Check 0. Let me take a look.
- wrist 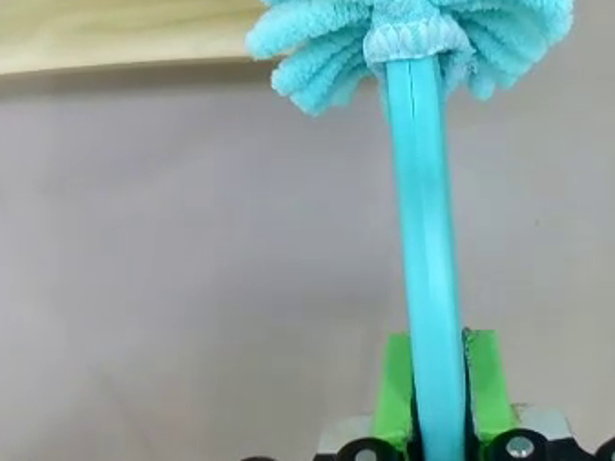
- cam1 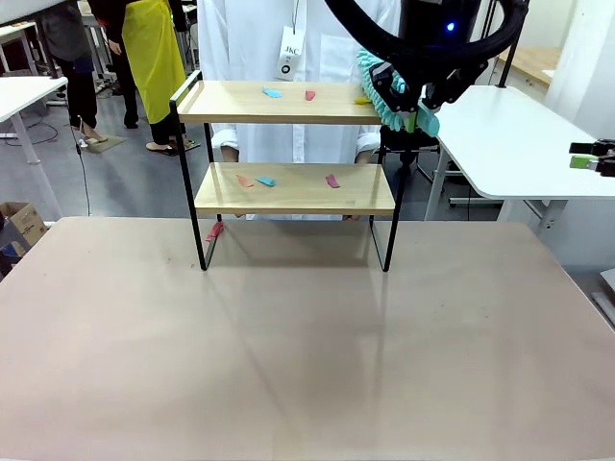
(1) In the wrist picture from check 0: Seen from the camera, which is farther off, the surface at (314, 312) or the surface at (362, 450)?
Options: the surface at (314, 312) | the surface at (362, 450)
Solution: the surface at (314, 312)
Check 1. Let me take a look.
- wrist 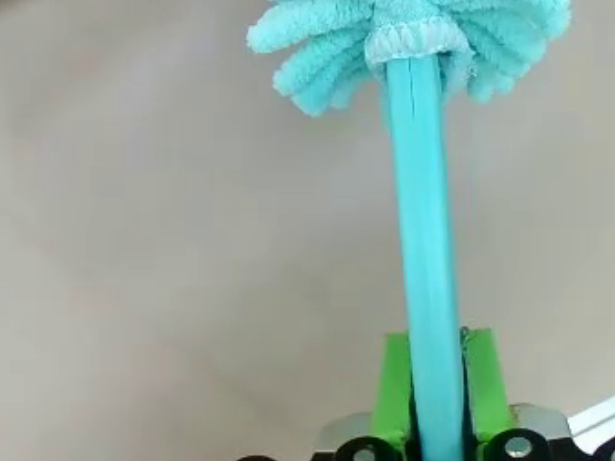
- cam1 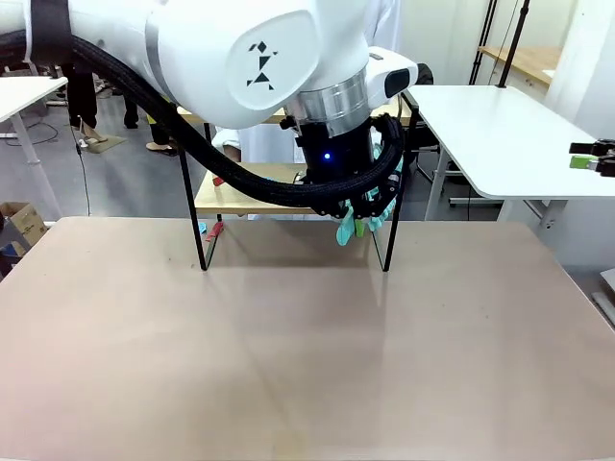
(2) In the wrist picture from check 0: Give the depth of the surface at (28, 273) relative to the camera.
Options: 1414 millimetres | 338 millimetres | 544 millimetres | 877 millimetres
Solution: 544 millimetres
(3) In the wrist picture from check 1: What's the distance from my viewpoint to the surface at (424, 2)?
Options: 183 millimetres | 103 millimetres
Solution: 103 millimetres
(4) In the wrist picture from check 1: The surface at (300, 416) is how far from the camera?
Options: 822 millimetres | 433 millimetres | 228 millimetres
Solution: 433 millimetres
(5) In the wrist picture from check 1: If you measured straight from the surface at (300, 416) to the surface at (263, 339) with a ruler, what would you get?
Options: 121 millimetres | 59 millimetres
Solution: 59 millimetres
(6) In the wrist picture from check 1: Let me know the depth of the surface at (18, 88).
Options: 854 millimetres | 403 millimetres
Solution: 403 millimetres
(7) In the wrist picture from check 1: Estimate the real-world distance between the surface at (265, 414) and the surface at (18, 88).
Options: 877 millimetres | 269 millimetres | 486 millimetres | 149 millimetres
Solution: 269 millimetres
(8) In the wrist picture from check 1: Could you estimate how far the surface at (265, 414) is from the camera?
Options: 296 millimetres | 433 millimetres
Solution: 433 millimetres
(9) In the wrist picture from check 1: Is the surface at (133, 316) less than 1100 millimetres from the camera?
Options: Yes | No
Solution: Yes
